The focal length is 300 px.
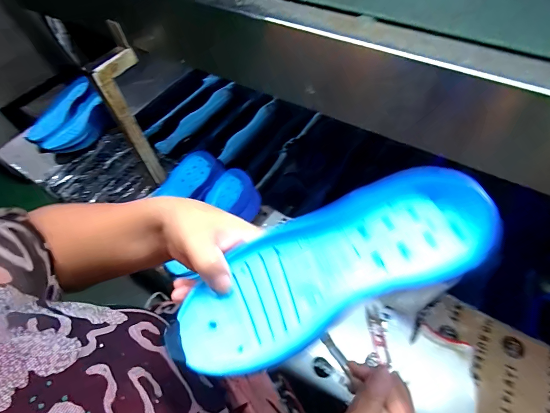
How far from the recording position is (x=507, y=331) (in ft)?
1.722

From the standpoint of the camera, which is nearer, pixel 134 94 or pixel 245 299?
pixel 245 299

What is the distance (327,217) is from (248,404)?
0.809 ft

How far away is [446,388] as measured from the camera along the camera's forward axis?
472 mm

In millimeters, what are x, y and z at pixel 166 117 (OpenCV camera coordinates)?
(-350, -287, 975)

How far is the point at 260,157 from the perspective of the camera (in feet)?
2.686

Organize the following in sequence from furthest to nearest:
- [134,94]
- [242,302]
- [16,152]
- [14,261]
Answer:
[134,94], [16,152], [14,261], [242,302]

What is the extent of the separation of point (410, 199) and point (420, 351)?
1.326 ft

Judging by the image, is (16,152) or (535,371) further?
(16,152)

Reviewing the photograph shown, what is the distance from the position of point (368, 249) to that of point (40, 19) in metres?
1.572

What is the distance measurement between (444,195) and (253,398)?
29.6 cm

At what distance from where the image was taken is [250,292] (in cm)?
23.4

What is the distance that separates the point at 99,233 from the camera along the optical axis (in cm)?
31.4

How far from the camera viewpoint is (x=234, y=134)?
0.921 meters

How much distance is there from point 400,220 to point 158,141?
0.856m

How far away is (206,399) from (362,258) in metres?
0.187

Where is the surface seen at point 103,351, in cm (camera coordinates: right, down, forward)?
(-12.7, 10.8, 22.3)

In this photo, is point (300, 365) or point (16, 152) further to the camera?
point (16, 152)

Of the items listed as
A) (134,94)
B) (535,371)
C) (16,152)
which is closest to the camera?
(535,371)

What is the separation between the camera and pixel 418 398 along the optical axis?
0.470 metres

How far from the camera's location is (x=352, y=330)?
1.732ft

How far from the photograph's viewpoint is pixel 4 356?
0.175 meters

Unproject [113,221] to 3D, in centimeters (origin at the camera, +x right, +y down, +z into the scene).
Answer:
(-16.6, 1.5, 31.1)
